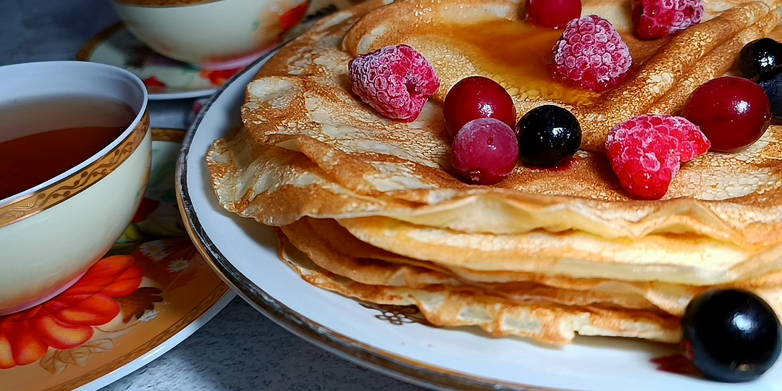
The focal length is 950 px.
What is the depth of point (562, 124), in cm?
18.2
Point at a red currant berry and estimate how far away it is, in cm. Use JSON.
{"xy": [729, 111], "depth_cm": 18.2}
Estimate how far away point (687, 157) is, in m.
0.180
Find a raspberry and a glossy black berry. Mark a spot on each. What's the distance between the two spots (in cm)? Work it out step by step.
Raspberry: at (652, 152), depth ≈ 17.5 cm
Glossy black berry: at (547, 136), depth ≈ 18.2 cm
Gap in the image plane ≈ 1.8 cm
Depth gap = 18.2 − 17.5 = 0.7 cm
Distance = √(gap in the image plane² + depth gap²) = √(1.8² + 0.7²) = 1.9 cm
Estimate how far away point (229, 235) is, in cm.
19.0
